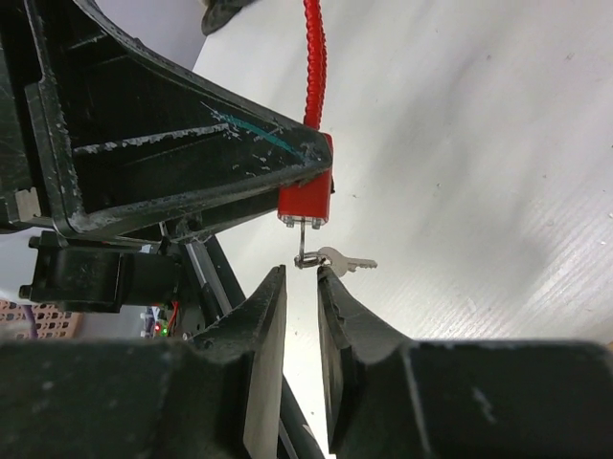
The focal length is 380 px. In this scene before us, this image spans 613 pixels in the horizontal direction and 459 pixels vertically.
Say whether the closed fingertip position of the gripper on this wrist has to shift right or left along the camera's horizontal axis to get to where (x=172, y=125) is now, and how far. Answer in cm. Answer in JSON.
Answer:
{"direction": "left", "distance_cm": 4.3}

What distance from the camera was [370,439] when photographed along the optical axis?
5.4 centimetres

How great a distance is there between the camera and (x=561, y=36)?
194 mm

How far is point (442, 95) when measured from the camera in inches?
9.45

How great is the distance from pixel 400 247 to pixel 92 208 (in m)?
0.18

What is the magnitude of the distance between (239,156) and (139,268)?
13.06 inches

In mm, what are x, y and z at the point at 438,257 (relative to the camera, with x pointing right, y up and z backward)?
(79, -16, -223)

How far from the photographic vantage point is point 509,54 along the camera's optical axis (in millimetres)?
212

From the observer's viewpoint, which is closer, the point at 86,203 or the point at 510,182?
the point at 86,203

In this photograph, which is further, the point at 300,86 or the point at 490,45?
the point at 300,86

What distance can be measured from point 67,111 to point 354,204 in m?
0.20

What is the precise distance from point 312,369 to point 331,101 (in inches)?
8.60

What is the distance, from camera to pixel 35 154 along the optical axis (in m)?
0.12

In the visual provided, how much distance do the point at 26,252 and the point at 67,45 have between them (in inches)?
11.54

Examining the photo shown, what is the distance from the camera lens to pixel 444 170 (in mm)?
230

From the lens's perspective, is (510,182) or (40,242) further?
(40,242)

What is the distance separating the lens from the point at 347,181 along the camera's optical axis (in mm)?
289

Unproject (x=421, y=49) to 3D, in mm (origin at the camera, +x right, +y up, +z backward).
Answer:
(80, 126, -258)

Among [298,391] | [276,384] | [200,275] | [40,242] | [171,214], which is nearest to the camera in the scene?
[276,384]

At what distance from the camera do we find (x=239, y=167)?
0.403 feet

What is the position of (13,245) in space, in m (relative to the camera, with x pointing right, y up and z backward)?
(-0.264, -0.013, -0.334)

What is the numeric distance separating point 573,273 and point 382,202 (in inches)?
4.73

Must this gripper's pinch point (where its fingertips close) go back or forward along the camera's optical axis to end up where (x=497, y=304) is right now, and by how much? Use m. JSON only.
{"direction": "forward", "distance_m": 0.045}

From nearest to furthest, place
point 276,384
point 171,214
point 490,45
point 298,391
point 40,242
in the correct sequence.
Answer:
point 276,384, point 171,214, point 490,45, point 298,391, point 40,242

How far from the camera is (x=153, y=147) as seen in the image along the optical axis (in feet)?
0.39

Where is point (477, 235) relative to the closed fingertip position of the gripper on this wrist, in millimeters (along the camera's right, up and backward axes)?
(97, 14, -59)

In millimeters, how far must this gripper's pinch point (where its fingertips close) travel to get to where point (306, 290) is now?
156
